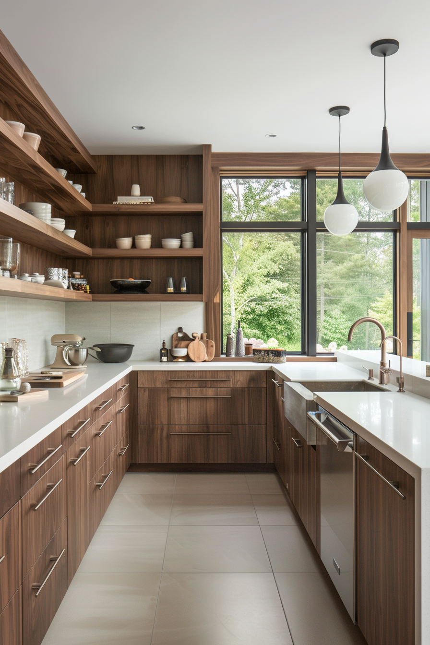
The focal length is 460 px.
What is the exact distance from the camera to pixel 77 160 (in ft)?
12.5

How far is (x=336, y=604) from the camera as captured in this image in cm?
203

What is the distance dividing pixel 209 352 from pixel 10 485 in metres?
2.74

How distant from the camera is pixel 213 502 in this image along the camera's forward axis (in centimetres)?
313

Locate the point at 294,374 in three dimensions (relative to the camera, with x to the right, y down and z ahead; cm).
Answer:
(56, 37, 321)

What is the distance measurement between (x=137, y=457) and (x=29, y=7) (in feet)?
9.87

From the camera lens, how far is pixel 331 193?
429cm

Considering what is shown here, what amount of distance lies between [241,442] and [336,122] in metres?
2.56

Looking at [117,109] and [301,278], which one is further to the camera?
[301,278]

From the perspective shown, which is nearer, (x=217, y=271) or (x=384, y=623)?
(x=384, y=623)

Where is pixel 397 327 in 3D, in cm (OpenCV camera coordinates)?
(169, 5, 424)

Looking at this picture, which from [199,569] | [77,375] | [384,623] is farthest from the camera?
[77,375]

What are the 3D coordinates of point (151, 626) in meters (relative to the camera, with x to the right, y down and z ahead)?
(-0.26, 1.25, 1.89)

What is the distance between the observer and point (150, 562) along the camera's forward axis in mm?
2381

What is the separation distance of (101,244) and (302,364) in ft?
6.90

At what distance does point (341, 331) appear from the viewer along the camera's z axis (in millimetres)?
4328

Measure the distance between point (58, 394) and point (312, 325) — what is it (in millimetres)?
2549

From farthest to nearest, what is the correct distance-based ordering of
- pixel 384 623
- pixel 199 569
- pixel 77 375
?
pixel 77 375, pixel 199 569, pixel 384 623

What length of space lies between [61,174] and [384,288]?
2978mm

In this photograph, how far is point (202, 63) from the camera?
8.52 ft

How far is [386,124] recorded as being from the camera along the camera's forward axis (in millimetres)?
3461

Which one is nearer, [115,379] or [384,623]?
[384,623]

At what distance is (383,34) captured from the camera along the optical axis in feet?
7.55
